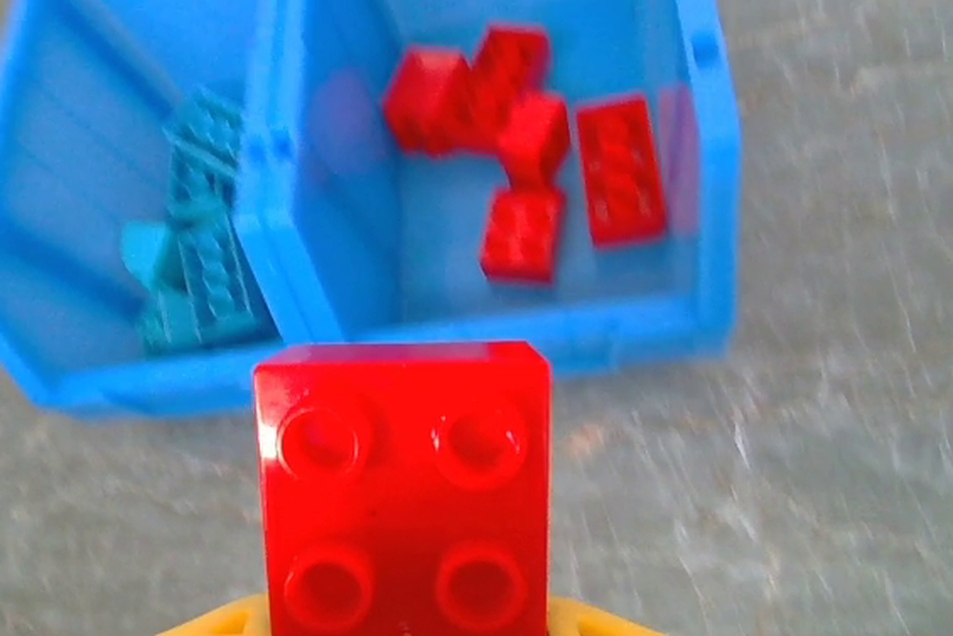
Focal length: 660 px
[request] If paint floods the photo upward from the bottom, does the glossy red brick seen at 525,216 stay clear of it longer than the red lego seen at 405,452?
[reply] Yes
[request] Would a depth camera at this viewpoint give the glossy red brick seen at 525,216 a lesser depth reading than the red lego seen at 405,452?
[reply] No
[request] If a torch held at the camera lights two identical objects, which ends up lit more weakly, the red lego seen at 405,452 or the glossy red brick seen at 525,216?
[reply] The glossy red brick
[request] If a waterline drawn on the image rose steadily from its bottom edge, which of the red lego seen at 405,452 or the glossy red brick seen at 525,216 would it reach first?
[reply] The red lego
